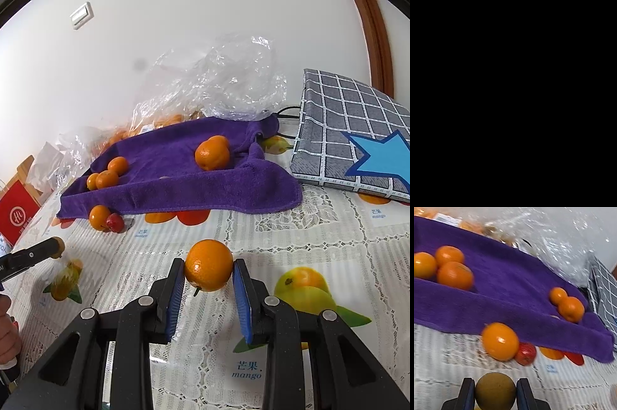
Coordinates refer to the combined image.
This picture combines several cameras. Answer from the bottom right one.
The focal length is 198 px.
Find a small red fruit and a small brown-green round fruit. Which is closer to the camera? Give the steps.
Small red fruit: pixel (526, 353), depth ≈ 19.1 cm
Small brown-green round fruit: pixel (495, 393), depth ≈ 11.1 cm
Comparison: 11.1 < 19.1
Answer: small brown-green round fruit
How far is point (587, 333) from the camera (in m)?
0.249
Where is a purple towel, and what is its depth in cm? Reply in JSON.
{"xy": [498, 284], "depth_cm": 29.2}
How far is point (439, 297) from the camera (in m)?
0.168
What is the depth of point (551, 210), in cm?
36.8
